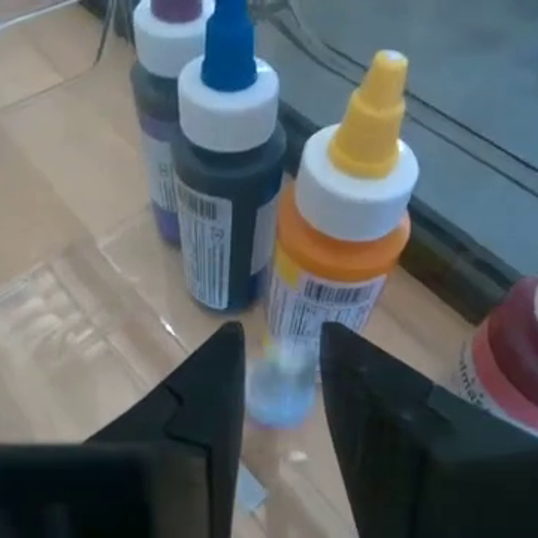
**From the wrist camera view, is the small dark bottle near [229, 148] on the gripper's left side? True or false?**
True

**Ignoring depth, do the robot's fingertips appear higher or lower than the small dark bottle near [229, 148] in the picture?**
In the picture, the robot's fingertips appear lower than the small dark bottle near [229, 148].

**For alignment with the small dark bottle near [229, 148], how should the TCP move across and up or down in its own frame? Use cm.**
Move the gripper 1.4 centimetres left and 4.0 centimetres up.

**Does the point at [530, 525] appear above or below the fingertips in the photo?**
The point at [530, 525] appears below the fingertips in the photo.

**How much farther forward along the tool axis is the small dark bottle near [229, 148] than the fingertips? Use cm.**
Around 4.3 centimetres to go.

